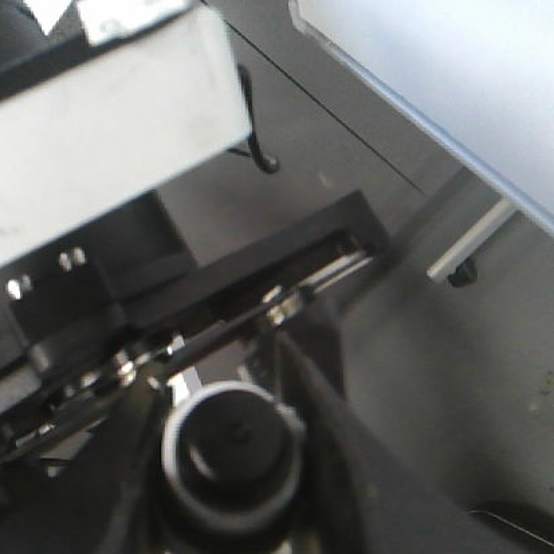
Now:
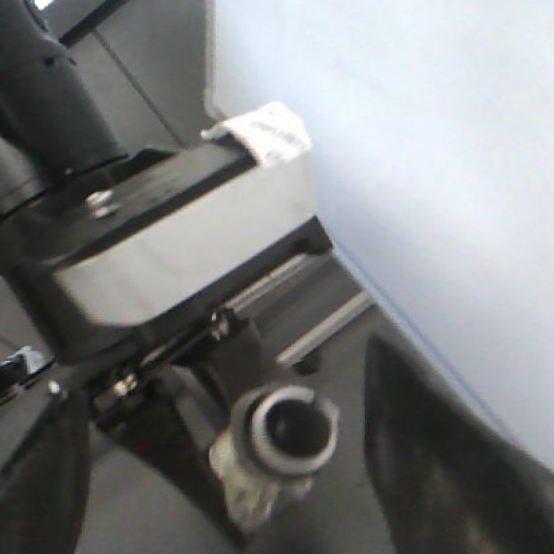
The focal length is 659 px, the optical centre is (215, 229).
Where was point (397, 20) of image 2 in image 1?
out of view
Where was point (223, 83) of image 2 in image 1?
out of view
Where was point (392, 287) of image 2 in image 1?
[526, 183]
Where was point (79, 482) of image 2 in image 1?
on the gripper
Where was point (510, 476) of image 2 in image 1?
on the gripper
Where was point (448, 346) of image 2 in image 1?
out of view
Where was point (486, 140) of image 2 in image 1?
out of view
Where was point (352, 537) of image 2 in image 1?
on the gripper
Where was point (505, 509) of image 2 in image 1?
on the gripper
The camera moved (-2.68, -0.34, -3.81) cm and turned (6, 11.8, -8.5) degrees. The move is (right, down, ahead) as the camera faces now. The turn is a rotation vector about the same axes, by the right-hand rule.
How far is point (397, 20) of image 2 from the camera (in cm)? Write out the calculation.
Match in image 1: out of view, so can't triangulate
Estimated depth ~ 44.1 cm
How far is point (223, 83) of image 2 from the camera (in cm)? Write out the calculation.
Match in image 1: out of view, so can't triangulate
Estimated depth ~ 74.0 cm
